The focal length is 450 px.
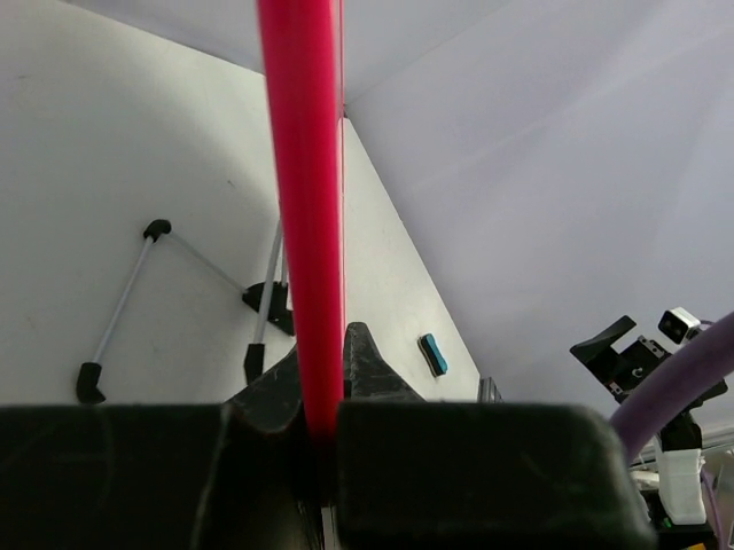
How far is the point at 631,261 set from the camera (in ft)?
3.150

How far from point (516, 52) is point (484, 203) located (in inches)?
12.38

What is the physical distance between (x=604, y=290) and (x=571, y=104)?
40.6 centimetres

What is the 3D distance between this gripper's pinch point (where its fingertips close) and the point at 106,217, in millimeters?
243

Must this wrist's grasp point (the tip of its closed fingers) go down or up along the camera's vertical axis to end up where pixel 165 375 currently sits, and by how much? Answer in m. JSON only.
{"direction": "down", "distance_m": 0.048}

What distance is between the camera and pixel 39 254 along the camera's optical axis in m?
0.259

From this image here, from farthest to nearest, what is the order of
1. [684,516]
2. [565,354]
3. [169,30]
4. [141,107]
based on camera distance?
[565,354] → [684,516] → [169,30] → [141,107]

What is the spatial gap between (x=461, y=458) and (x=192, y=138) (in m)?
0.470

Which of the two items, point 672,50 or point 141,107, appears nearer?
point 141,107

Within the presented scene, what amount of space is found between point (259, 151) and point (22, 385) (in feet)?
1.314

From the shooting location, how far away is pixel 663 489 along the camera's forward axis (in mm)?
787

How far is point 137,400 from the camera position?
27.5cm

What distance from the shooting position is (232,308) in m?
0.389

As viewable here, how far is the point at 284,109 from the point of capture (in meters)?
0.045

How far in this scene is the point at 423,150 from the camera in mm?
1020

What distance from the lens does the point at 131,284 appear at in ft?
1.004

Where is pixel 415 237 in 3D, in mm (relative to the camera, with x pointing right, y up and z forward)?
(137, 99, 1074)

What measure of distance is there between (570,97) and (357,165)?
45.9 cm

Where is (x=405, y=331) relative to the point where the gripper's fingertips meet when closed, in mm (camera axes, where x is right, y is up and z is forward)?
(83, -70, 600)

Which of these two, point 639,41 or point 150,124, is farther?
point 639,41

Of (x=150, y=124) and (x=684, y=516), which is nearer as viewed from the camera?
(x=150, y=124)

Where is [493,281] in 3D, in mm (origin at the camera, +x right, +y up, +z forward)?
(318, -5, 1057)

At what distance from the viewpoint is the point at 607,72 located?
88.3cm

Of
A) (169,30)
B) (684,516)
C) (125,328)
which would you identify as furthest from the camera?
(684,516)

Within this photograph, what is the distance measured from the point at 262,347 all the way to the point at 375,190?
0.752m

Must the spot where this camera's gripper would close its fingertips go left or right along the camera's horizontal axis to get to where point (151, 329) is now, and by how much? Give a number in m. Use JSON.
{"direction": "left", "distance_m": 0.136}

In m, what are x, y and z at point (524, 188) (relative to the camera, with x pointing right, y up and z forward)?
(0.365, 0.199, 0.984)
